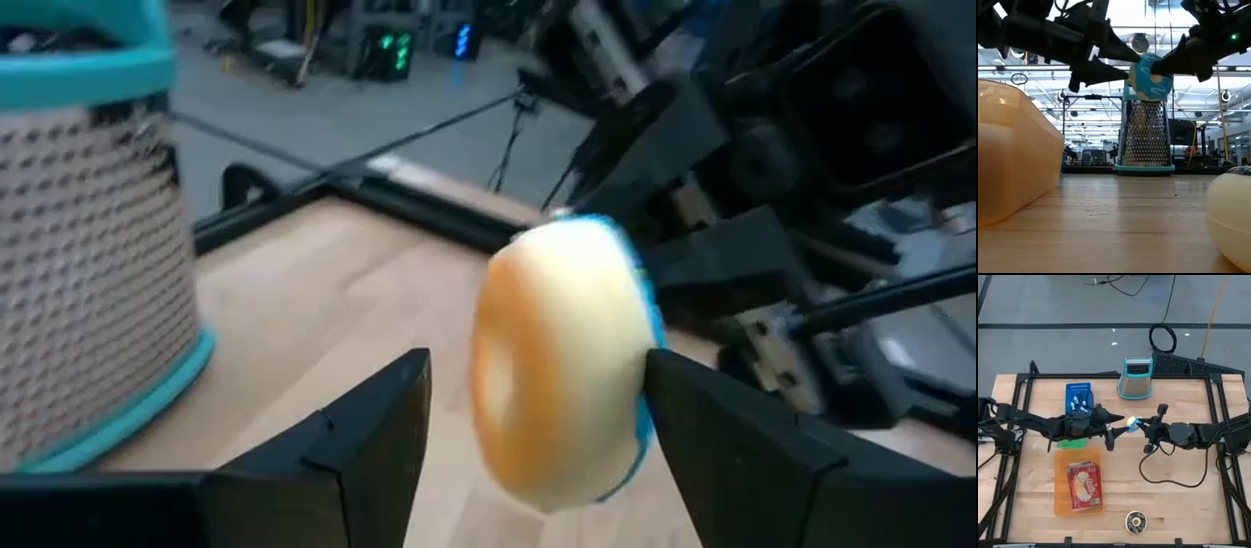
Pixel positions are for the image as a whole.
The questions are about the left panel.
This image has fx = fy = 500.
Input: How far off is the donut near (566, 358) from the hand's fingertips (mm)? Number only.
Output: 8
